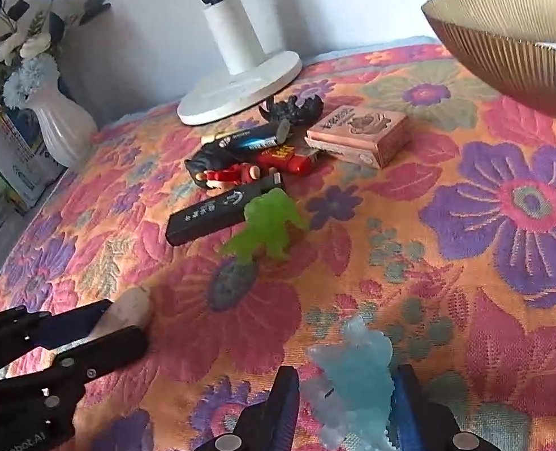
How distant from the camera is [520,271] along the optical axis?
120 millimetres

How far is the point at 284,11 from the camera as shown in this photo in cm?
41.9

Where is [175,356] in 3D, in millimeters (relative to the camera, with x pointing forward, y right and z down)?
(162, -54, 63)

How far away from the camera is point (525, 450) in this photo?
0.240 feet

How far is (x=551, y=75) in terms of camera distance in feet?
0.420

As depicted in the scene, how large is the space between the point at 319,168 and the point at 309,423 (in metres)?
0.157

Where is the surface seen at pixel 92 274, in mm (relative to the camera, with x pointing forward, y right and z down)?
(252, -151, 33)

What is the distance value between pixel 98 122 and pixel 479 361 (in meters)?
0.751

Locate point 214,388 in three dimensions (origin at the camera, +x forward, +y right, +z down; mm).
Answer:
(141, -30, 70)

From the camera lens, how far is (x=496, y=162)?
0.171m

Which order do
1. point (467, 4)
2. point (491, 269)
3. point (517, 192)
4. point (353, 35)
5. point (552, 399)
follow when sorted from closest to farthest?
1. point (552, 399)
2. point (491, 269)
3. point (517, 192)
4. point (467, 4)
5. point (353, 35)

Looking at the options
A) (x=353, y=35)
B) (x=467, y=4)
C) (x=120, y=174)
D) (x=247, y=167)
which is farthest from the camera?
(x=353, y=35)

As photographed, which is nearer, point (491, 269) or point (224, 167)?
point (491, 269)

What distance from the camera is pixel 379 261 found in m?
0.155

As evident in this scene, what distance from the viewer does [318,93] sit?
1.045 feet

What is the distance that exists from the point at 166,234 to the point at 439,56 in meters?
0.303

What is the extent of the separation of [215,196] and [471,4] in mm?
304

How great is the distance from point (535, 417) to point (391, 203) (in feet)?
0.418

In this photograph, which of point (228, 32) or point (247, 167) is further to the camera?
point (228, 32)

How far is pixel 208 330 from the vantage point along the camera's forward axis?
0.165 meters

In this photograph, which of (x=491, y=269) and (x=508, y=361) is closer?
(x=508, y=361)

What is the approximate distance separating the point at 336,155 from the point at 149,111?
38.9 cm

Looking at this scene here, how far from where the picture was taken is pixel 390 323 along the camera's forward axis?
130 millimetres
